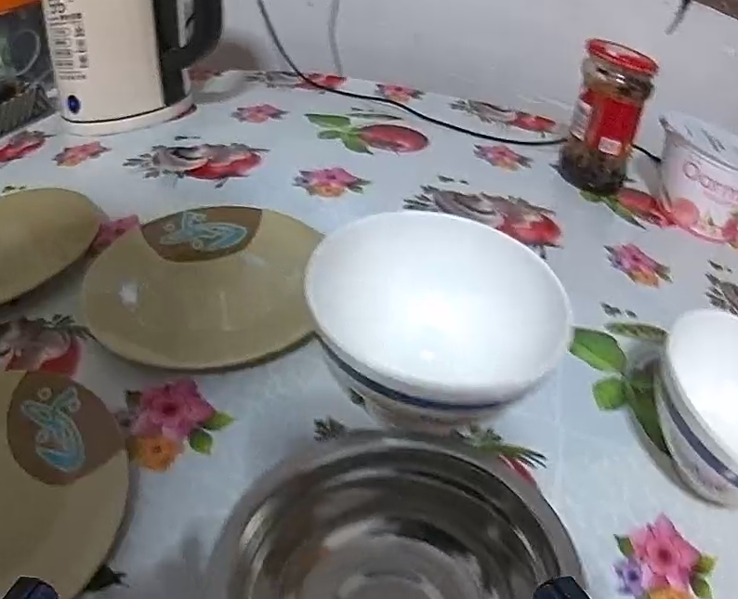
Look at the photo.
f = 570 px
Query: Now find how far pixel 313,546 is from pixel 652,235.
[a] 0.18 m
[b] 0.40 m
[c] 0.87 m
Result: [b]
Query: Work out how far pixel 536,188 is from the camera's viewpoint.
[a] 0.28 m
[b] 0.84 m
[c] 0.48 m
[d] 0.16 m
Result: [c]
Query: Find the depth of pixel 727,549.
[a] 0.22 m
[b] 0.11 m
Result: [a]
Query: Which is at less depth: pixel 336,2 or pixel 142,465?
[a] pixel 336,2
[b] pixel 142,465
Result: [b]
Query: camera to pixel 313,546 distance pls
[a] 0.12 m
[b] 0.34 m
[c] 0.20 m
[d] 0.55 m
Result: [c]
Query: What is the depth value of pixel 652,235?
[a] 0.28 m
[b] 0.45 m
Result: [b]
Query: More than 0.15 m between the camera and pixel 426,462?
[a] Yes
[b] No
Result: [a]
